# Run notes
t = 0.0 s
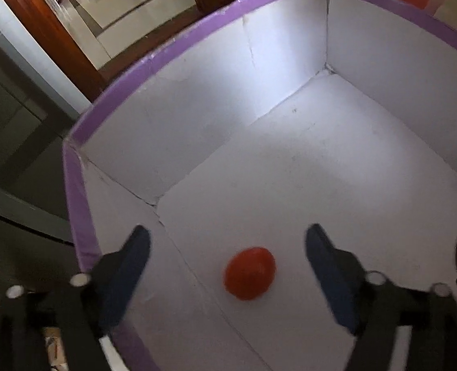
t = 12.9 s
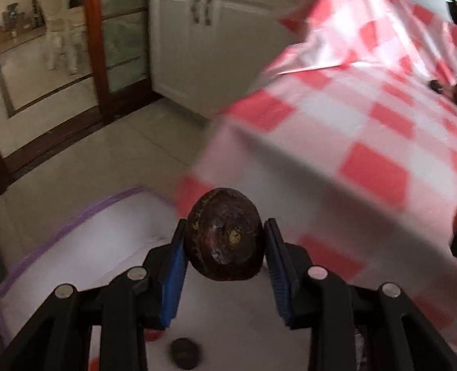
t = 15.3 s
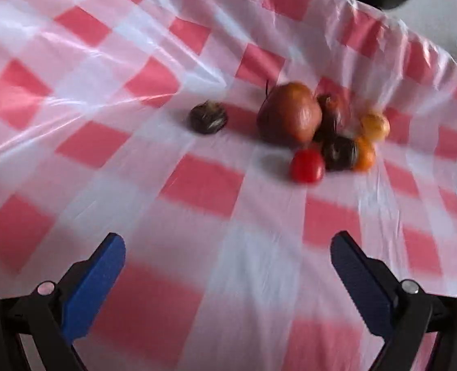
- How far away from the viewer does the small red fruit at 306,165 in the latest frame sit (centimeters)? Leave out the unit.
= 20.6
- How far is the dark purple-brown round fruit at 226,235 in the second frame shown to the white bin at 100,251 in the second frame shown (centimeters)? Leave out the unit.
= 24.7
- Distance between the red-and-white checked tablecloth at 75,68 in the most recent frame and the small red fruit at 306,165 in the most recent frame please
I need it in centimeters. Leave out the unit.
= 23.5
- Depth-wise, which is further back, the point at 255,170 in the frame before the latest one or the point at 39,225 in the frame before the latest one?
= point at 39,225 in the frame before the latest one
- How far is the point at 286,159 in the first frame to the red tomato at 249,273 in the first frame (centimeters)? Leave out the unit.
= 10.2
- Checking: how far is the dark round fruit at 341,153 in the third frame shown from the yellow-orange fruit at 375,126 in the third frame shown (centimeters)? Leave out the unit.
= 11.9
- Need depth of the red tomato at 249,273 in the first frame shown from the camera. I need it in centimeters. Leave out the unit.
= 15.8
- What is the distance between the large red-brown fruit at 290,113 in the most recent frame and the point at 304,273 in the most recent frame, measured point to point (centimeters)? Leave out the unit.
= 13.7
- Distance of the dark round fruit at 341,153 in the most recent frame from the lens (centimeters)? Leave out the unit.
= 22.0
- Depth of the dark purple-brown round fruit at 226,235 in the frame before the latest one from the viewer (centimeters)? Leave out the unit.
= 10.4
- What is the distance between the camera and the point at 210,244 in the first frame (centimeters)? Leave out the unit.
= 19.8
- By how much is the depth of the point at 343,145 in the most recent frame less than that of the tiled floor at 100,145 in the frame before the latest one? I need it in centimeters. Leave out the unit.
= 92.6
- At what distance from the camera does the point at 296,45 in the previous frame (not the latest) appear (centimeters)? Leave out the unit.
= 25.6
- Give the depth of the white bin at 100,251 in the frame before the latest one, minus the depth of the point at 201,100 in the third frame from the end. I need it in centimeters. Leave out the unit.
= 10.0
